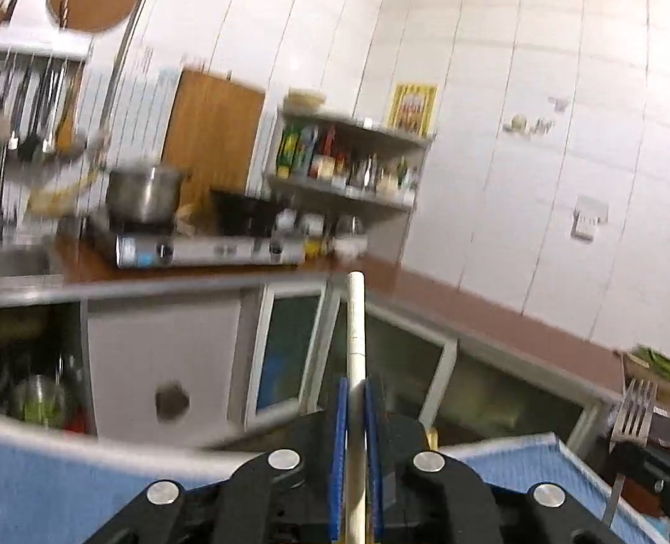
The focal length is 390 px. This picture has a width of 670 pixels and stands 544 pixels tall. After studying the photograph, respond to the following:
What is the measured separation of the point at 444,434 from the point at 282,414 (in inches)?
26.45

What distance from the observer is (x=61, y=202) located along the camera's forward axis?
108.9 cm

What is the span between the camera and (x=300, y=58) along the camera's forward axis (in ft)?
5.587

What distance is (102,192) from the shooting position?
1226mm

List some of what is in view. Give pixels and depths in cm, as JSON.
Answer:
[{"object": "cream chopstick", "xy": [356, 330], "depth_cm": 13.1}]

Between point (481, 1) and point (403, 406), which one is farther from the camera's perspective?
point (481, 1)

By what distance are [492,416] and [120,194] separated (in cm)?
133.7

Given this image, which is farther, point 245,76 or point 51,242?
point 245,76

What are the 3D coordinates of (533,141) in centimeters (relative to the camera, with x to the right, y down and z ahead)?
(85.9, -58.5, 147.7)

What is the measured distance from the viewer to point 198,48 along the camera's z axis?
131.0 centimetres

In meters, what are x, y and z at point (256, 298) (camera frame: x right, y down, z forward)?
(-0.256, 0.084, 1.248)

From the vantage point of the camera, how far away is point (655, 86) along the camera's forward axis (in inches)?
42.32

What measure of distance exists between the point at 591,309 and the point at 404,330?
0.824 m

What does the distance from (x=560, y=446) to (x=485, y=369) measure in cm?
57.1

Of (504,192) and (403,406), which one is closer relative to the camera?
(403,406)

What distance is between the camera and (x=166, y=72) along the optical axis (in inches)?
49.43

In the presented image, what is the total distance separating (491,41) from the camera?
1558 millimetres

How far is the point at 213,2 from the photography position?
4.158ft
